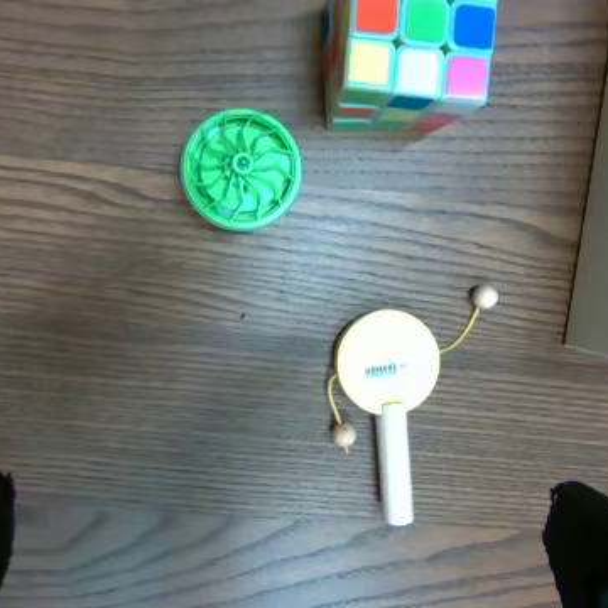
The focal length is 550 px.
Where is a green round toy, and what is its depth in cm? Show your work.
Position in the image: (240, 154)
Edge pixels: (181, 170), (301, 170)
Span in the image = 301 - 181 = 120 px
Real span ≈ 5.1 cm
Depth = focal length × real span / span in the image = 550 × 5.1 / 120 = 23.4 cm
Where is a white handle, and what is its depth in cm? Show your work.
Position in the image: (394, 463)
Edge pixels: (390, 407), (399, 525)
Span in the image = √((399 - 390)² + (525 - 407)²) = 118 px
Real span ≈ 5.7 cm
Depth = focal length × real span / span in the image = 550 × 5.7 / 118 = 26.6 cm
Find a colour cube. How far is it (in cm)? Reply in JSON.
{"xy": [409, 48], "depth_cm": 20.2}
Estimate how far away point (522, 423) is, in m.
0.28
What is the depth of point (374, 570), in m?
0.28
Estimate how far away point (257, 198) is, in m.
0.23
